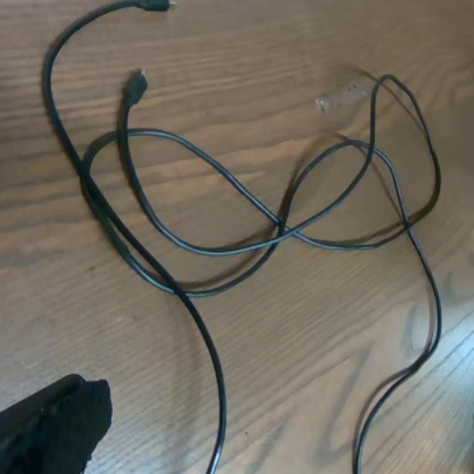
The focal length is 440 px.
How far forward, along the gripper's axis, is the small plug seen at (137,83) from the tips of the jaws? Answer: 26.9cm
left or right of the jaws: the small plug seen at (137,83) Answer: Left
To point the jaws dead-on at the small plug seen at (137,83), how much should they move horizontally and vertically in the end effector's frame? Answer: 11.6cm to the left, 3.7cm up
